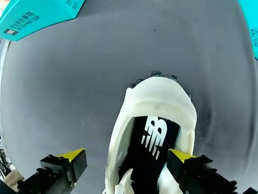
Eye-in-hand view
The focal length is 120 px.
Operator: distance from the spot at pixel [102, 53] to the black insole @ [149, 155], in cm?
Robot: about 17.4 cm
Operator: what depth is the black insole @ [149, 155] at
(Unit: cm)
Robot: about 13.3 cm
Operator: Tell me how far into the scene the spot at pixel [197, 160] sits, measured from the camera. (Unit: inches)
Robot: about 2.7 in
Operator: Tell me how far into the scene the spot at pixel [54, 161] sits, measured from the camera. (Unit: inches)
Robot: about 2.3 in
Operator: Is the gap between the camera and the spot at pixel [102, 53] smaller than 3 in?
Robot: no
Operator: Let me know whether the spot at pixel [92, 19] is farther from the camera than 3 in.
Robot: yes
